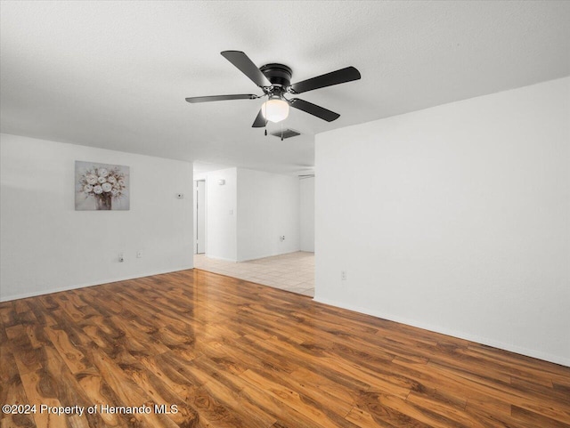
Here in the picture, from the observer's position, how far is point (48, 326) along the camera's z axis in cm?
300

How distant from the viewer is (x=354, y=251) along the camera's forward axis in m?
3.50

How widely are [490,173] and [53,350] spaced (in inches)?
173

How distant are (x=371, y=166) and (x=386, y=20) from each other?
192 cm

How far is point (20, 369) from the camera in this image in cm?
214

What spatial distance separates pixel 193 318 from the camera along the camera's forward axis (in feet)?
10.5

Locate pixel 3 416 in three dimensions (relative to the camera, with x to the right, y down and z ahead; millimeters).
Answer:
(-1717, 1237, 1645)

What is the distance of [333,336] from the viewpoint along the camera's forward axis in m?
2.74

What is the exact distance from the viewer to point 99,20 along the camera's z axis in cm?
158

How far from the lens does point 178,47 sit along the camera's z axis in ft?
6.01

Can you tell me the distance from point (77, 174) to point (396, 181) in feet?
16.4

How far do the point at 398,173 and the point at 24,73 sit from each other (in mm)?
3602

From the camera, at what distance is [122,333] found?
2.81 m

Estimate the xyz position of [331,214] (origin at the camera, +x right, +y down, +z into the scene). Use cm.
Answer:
(65, 0, 373)

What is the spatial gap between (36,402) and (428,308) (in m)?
3.40

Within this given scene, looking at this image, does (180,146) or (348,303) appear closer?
(348,303)

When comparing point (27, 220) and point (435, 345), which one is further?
point (27, 220)

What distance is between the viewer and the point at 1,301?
384cm

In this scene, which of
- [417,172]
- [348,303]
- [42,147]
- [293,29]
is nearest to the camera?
[293,29]

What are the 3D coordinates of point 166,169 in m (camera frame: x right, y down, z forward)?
(-2.50, -0.94, 5.72)

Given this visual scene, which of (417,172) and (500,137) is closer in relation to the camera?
(500,137)

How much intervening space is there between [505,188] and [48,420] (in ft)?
12.7

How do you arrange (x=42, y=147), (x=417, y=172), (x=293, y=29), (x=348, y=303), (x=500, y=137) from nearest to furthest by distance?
(x=293, y=29) < (x=500, y=137) < (x=417, y=172) < (x=348, y=303) < (x=42, y=147)
